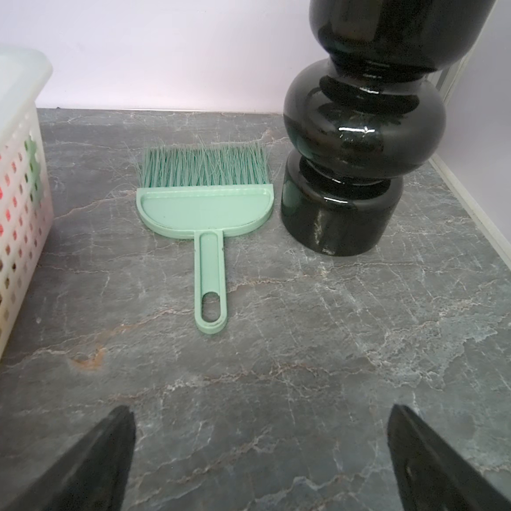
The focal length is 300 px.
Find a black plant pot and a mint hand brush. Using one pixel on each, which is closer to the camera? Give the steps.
Black plant pot: at (364, 109), depth ≈ 16.6 cm
Mint hand brush: at (205, 193), depth ≈ 26.5 cm
Compare the depths: 16.6 < 26.5
Closer: black plant pot
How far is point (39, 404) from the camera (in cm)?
15.7
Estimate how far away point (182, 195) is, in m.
0.262
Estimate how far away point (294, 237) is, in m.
0.245
